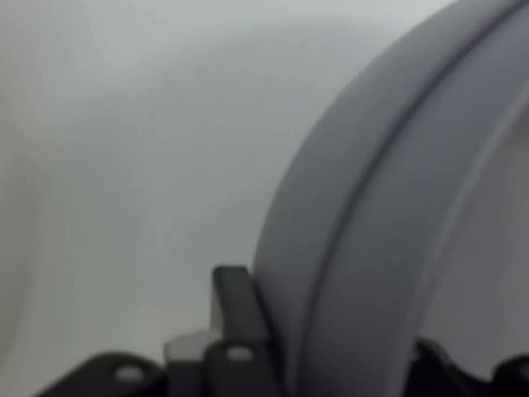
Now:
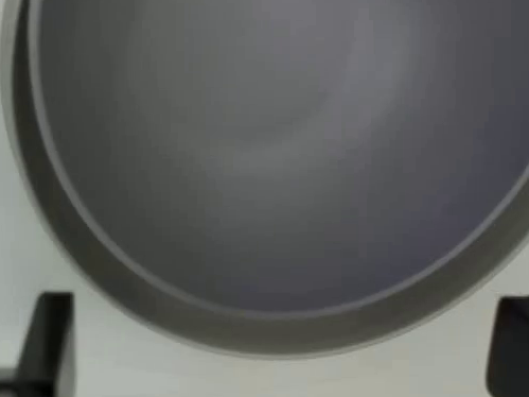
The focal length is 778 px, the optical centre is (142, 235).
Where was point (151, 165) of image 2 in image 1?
out of view
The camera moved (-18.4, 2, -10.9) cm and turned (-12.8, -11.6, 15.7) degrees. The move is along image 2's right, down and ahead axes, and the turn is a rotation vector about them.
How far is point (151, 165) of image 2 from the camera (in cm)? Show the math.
Same point in image 1: out of view, so can't triangulate
Depth by eye: about 32.4 cm
